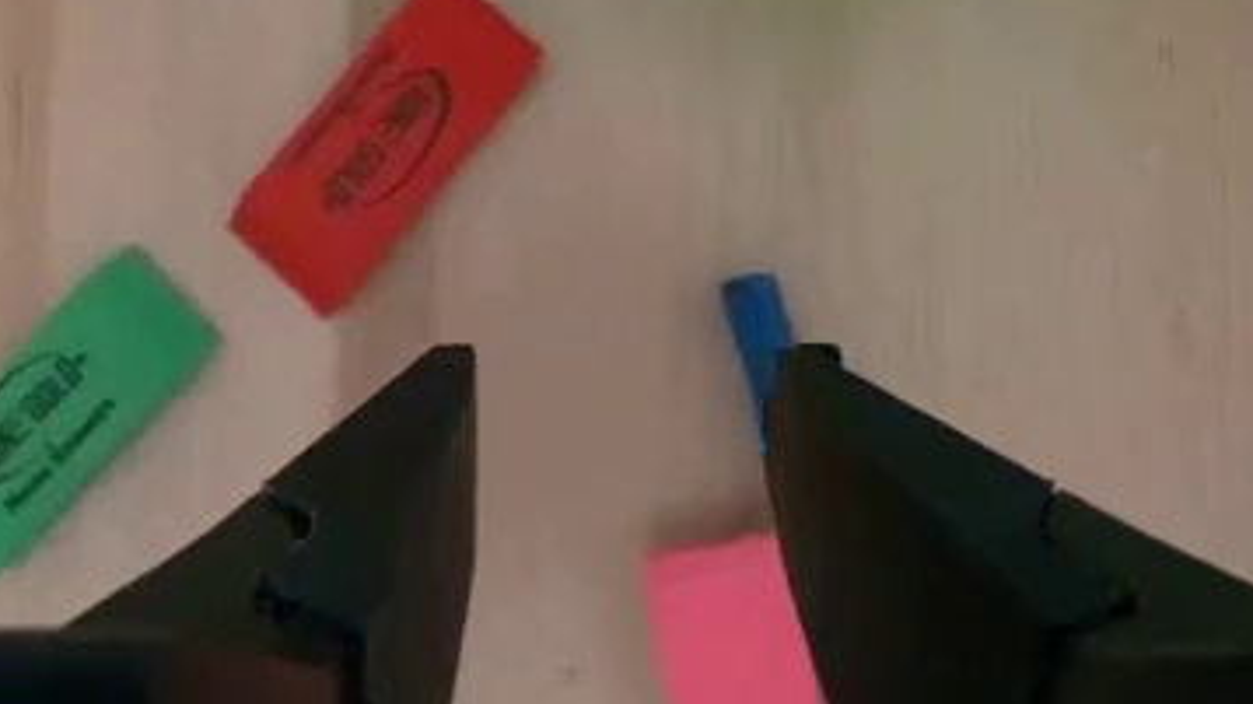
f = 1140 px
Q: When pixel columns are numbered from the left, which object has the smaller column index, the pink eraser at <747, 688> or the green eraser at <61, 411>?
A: the green eraser
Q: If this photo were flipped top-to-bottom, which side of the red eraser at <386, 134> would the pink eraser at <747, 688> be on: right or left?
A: right
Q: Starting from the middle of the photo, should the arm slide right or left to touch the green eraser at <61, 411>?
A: left
